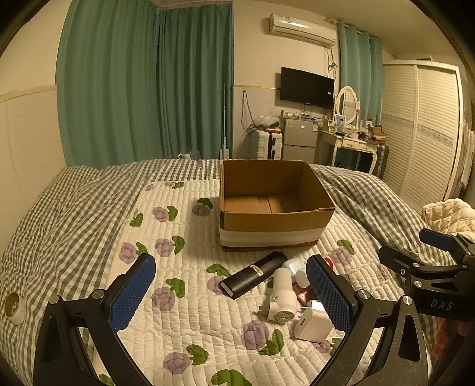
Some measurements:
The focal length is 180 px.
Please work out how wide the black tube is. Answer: about 3.9 cm
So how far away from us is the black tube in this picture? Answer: about 30.1 cm
